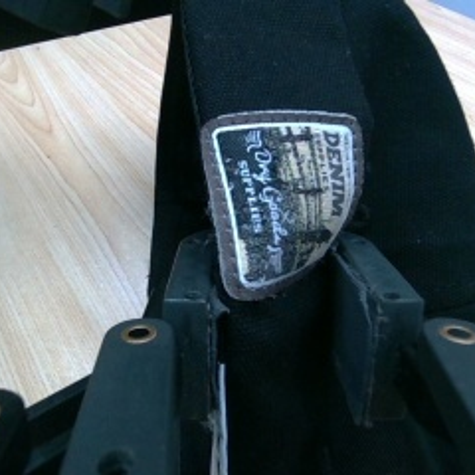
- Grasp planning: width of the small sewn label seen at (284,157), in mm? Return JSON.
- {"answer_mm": 31}
